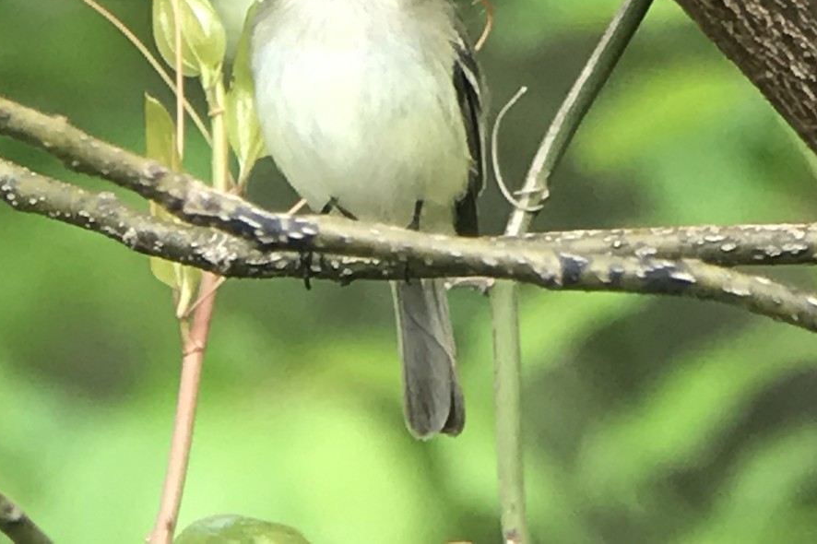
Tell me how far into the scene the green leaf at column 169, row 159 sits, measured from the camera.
Maybe 44.8 centimetres.
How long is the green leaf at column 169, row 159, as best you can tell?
Somewhere around 4.7 centimetres.
